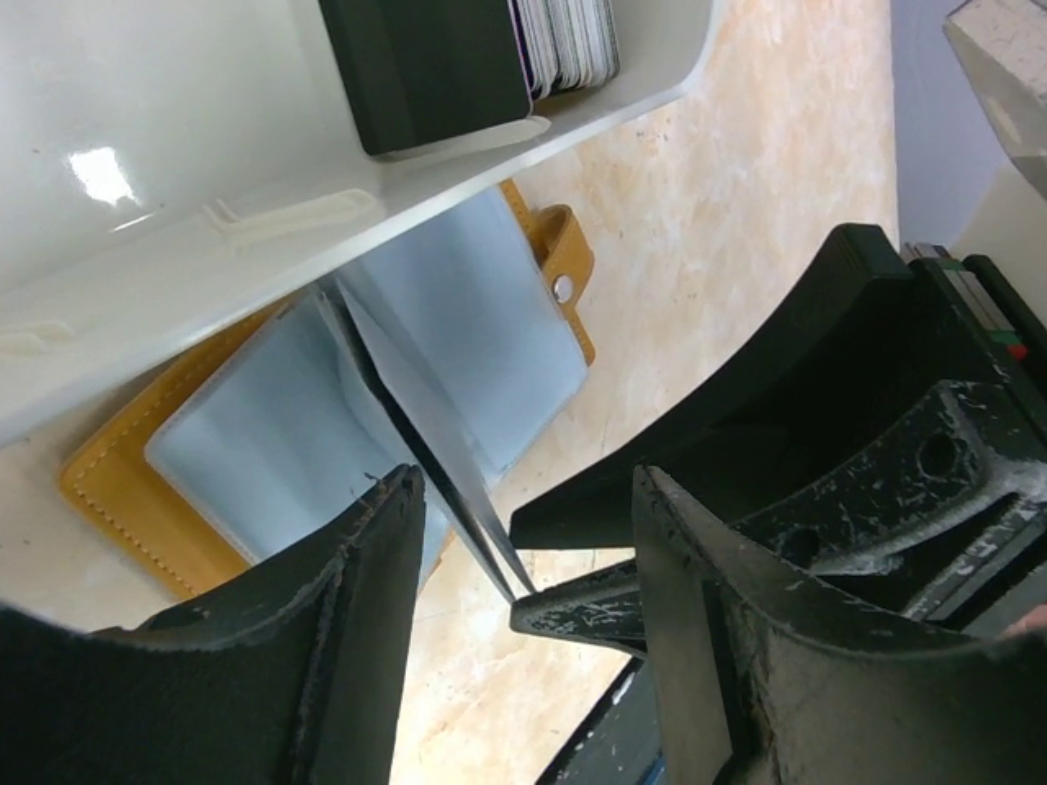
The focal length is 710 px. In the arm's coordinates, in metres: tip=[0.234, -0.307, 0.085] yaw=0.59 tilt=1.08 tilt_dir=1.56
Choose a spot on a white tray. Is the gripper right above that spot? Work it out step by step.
White tray: at (44, 130)
Spot straight below the gripper: (356, 453)
Error right in the image ≈ -0.071 m
Error up in the image ≈ 0.073 m
Image right, in the arm's axes = (cos(yaw), sin(yaw)) = (cos(0.59), sin(0.59)) = (0.831, 0.556)
Image up, in the arm's axes = (-sin(yaw), cos(yaw)) = (-0.556, 0.831)
Move = error right · image right + error up · image up = -0.071 · (0.831, 0.556) + 0.073 · (-0.556, 0.831) = (-0.100, 0.021) m
New position = tip + move = (0.234, -0.307) + (-0.100, 0.021) = (0.134, -0.286) m
Length of the move = √((-0.100)² + 0.021²) = 0.102 m
Lined up (within 0.02 m)? 0.102 ≥ 0.02, so no
